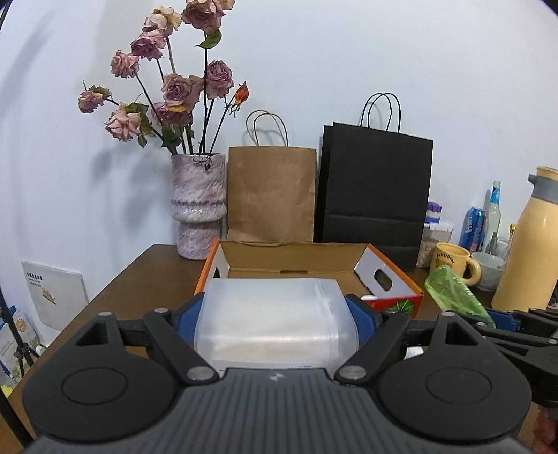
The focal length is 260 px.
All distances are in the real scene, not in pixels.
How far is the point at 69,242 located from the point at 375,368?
0.989 metres

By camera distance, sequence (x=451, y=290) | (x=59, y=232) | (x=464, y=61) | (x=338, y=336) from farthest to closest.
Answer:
(x=59, y=232) → (x=464, y=61) → (x=451, y=290) → (x=338, y=336)

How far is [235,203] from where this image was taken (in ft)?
2.011

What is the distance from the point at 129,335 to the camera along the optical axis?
0.083 m

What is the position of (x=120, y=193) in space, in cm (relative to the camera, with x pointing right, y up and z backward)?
(-45.6, 11.4, -65.4)

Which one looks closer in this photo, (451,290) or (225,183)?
(451,290)

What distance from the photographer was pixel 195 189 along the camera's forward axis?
20.69 inches

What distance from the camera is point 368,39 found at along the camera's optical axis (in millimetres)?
530

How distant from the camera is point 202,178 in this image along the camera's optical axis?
1.722 feet

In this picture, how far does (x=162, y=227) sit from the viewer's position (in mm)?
684

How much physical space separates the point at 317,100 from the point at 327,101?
26 mm

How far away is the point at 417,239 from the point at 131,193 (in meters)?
0.772

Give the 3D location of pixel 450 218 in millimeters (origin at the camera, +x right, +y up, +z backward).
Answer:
(537, 47, -682)

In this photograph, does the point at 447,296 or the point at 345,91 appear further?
the point at 345,91

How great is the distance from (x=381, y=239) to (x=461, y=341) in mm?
527

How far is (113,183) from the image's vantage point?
2.117 ft

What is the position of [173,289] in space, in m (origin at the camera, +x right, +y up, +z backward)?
(-0.196, -0.105, -0.454)

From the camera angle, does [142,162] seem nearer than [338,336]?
No

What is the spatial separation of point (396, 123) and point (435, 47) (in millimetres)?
315

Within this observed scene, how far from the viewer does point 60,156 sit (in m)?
0.608

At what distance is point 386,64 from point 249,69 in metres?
0.369

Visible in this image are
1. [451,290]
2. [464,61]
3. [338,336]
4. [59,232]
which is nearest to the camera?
[338,336]

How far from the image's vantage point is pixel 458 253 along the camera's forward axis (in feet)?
1.813
